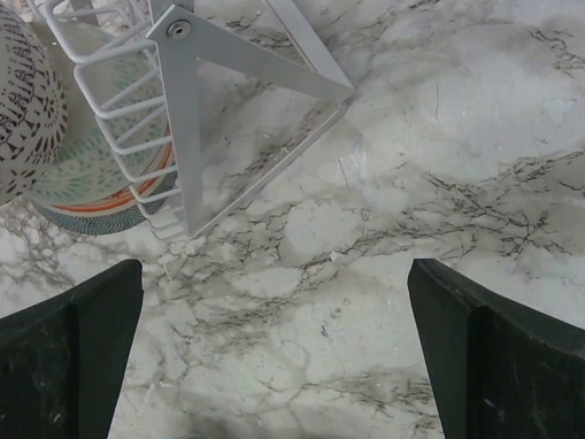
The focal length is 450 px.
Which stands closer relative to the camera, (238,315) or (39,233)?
(238,315)

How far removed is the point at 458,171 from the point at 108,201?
0.224 meters

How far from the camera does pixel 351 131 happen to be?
32.3 cm

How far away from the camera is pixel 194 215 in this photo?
0.344 metres

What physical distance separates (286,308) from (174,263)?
134mm

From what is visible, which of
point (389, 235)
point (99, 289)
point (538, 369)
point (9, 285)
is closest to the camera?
point (538, 369)

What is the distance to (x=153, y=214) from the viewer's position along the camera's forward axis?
0.314 meters

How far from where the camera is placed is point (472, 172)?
284mm

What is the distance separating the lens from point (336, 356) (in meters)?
0.369

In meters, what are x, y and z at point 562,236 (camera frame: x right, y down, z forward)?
(0.159, 0.010, 0.264)

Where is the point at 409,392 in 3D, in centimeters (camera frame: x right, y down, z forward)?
(8.8, 12.9, 33.9)

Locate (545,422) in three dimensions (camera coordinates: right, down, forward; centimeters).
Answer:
(4.1, 3.3, 7.2)

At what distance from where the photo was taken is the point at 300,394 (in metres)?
0.396

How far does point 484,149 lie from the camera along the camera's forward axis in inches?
10.92

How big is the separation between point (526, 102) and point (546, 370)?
23.1cm

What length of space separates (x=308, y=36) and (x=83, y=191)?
17.8 centimetres

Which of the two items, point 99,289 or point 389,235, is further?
point 389,235

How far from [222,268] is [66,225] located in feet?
0.470

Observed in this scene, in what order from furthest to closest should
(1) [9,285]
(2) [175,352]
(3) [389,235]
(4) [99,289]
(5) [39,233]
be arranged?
(1) [9,285]
(5) [39,233]
(2) [175,352]
(3) [389,235]
(4) [99,289]

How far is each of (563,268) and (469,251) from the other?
0.055 m

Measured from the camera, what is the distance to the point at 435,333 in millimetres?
125

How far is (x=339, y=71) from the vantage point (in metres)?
0.303

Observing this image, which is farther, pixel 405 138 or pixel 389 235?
pixel 389 235
